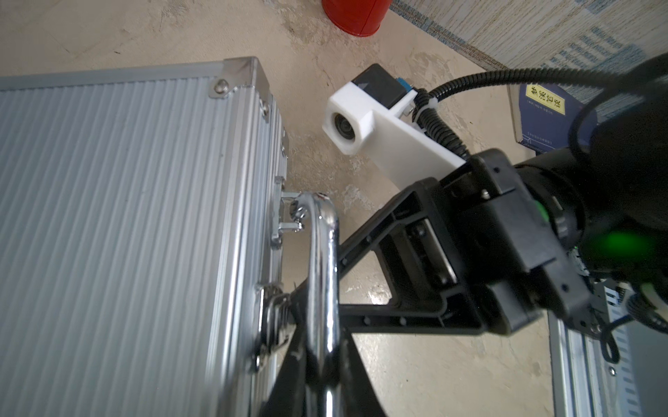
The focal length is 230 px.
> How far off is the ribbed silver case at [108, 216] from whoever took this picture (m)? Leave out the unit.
0.092
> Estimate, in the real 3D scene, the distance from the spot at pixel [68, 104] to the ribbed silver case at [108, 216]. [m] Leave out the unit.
0.062
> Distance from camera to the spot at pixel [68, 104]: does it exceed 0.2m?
nope
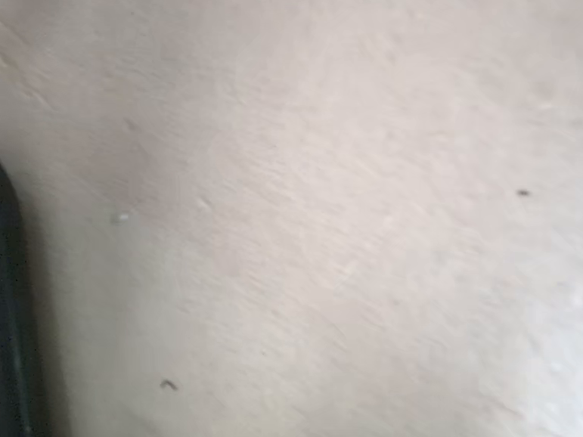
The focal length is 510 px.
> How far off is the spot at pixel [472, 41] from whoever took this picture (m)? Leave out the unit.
0.101
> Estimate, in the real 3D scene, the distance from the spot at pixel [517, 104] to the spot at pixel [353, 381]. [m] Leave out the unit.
0.055
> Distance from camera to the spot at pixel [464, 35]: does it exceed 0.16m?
nope
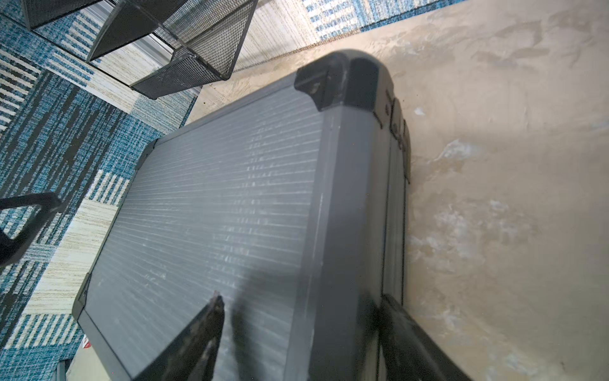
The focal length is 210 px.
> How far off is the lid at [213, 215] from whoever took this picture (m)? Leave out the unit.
0.137
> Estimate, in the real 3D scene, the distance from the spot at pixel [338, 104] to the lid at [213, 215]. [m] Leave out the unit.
0.097
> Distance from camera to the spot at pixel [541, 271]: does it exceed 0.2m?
nope
